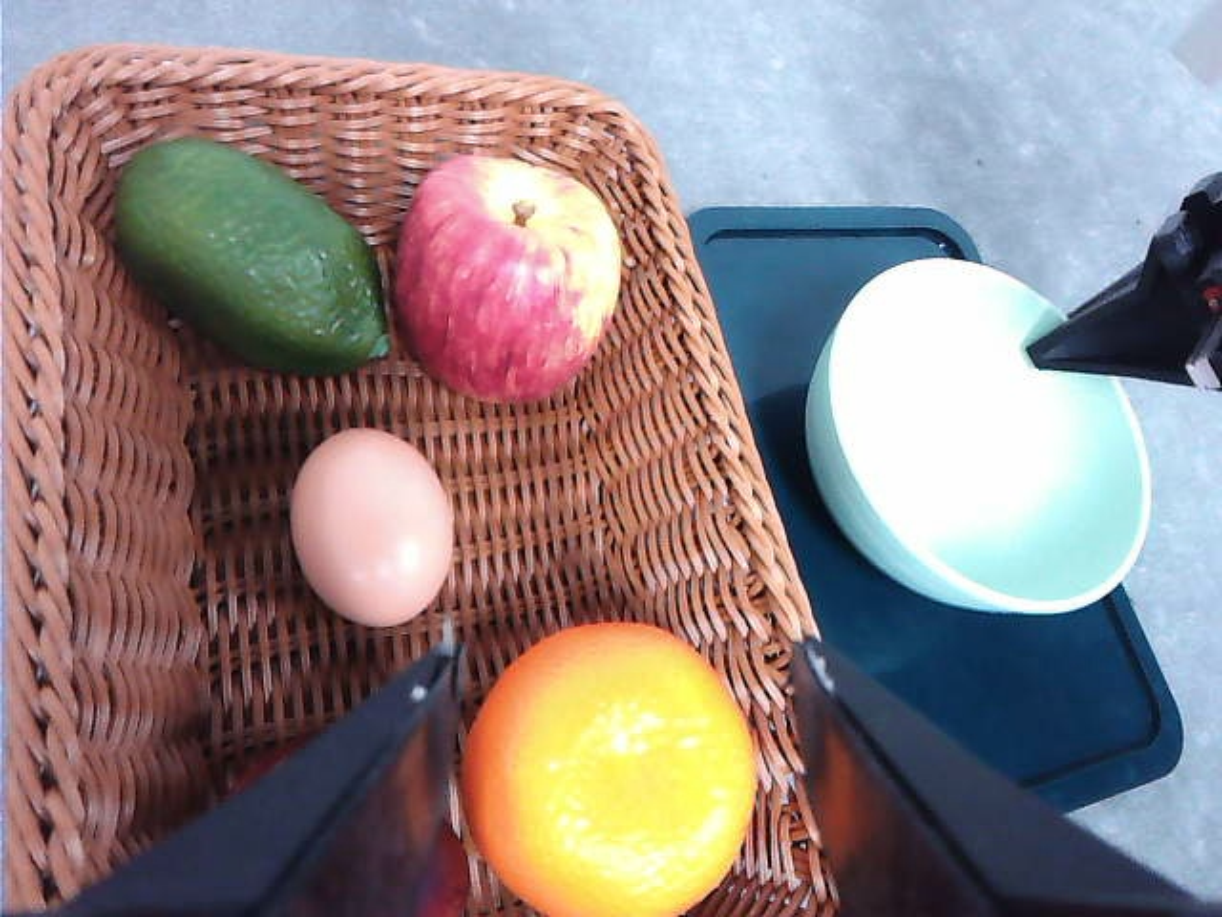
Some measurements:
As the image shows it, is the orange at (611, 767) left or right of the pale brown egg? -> right
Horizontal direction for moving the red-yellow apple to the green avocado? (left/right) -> left
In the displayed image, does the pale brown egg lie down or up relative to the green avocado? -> down
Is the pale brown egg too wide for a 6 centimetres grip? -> no
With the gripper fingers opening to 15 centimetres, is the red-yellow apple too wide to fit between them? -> no
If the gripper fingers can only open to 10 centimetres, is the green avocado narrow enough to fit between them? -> yes
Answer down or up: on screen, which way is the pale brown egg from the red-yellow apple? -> down
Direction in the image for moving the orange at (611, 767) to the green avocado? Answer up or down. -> up
